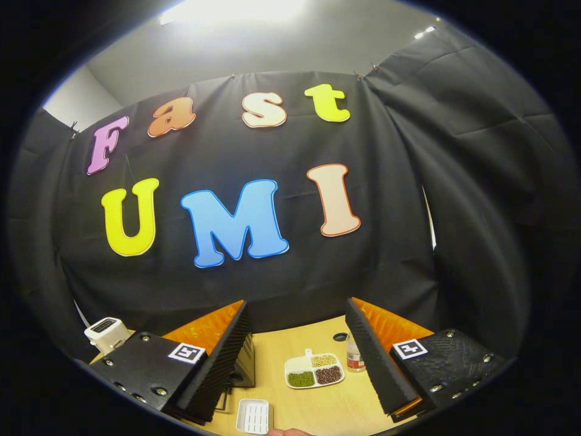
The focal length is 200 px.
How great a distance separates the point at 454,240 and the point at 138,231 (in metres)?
1.158

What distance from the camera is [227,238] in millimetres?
618

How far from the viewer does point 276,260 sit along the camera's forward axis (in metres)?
0.641

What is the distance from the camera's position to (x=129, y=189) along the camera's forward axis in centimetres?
55.3

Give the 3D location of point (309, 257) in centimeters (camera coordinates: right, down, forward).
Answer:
(6.6, 15.4, 65.9)

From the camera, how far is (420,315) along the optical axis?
2.000ft

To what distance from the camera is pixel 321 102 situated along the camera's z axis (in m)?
0.748

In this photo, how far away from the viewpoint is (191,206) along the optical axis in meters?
0.608

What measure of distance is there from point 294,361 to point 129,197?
0.866 m

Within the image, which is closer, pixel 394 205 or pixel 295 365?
pixel 295 365

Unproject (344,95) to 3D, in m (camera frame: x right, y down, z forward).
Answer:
(0.276, -0.720, 0.779)

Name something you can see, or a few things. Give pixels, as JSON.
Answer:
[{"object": "white tray", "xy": [253, 416]}]

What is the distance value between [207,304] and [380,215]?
2.497ft

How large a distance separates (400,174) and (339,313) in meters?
0.680

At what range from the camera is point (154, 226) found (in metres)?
0.573

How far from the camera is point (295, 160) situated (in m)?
0.683

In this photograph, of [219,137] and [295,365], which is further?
[219,137]

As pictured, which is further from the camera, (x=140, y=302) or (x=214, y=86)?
(x=214, y=86)
